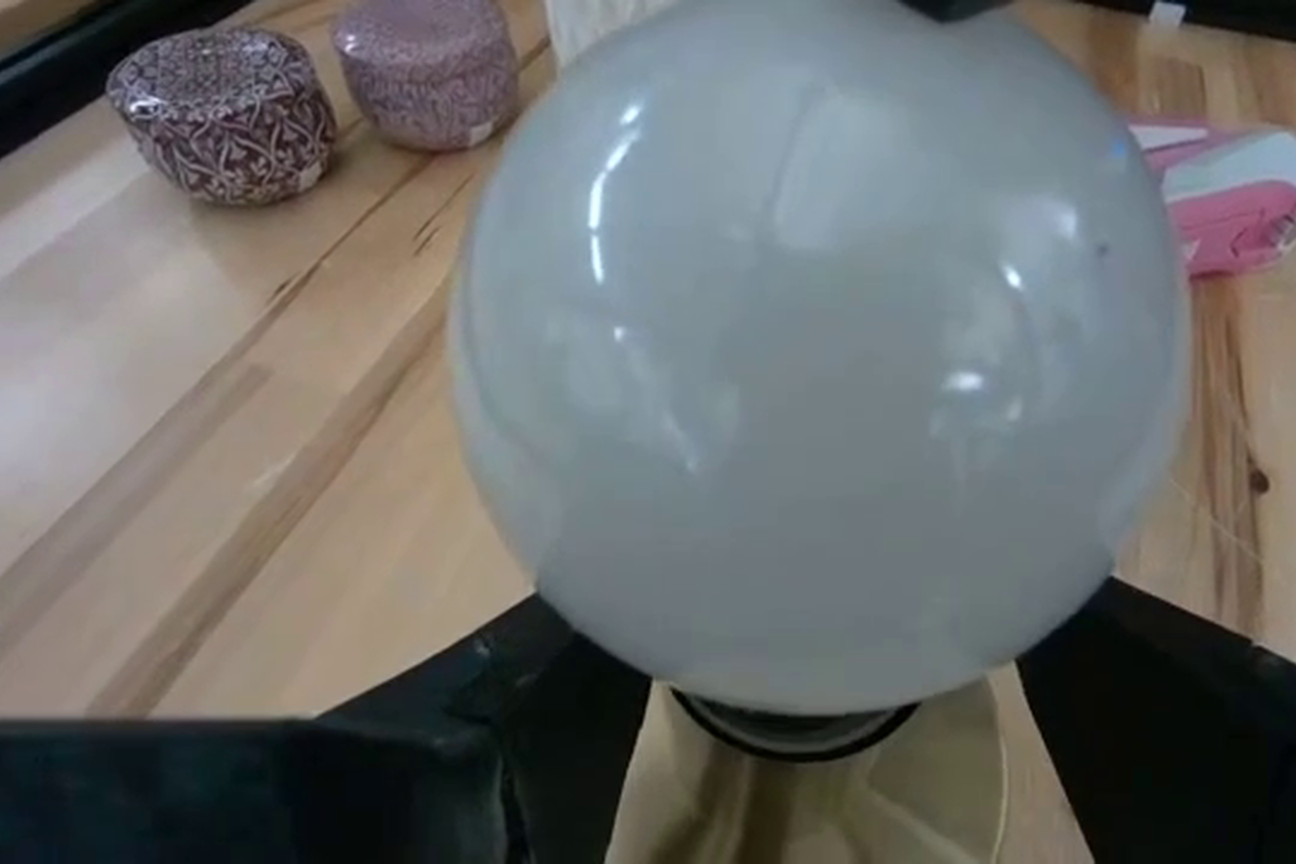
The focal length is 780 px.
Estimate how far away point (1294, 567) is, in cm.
20.5
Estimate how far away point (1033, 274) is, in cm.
5.9
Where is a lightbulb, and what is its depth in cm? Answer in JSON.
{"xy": [817, 361], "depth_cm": 5.8}
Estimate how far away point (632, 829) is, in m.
0.160
